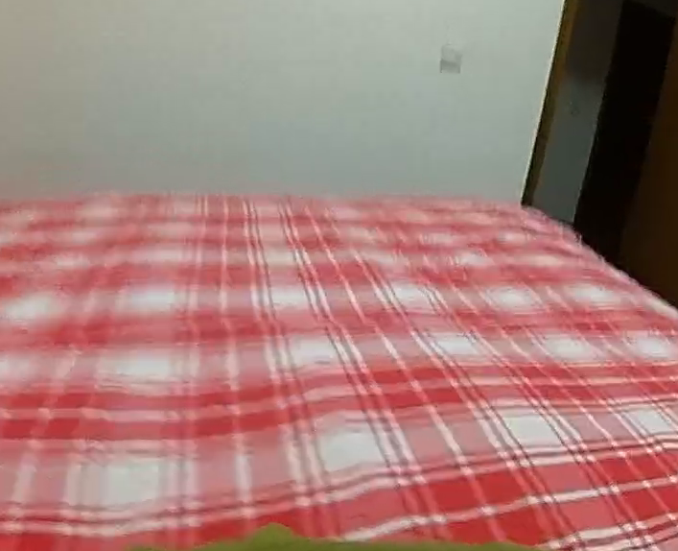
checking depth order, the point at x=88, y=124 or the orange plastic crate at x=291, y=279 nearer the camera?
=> I'd need a view that shows the orange plastic crate, and this one doesn't.
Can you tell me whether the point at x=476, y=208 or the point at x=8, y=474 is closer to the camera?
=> the point at x=8, y=474
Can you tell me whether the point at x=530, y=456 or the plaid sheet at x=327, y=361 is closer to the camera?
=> the point at x=530, y=456
